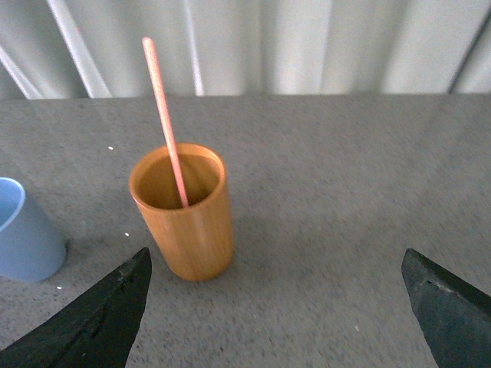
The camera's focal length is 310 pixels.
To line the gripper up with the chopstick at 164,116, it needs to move 7.9cm to the left.
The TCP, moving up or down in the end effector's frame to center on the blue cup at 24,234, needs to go 10.6cm down.
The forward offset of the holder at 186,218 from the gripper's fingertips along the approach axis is 11.7cm.
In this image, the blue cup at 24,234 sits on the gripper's left.
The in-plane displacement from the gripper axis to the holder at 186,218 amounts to 5.5cm to the left and 6.9cm down.
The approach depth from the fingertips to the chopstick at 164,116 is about 18.3cm.
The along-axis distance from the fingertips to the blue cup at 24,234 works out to 14.2cm.
